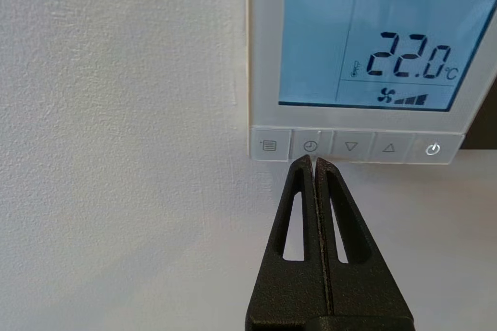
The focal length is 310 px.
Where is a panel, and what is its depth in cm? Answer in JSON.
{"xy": [364, 120], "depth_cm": 11.5}
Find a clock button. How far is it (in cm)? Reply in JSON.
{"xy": [310, 146], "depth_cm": 11.9}
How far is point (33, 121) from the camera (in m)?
0.119
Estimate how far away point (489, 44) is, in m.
0.101
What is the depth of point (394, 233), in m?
0.183
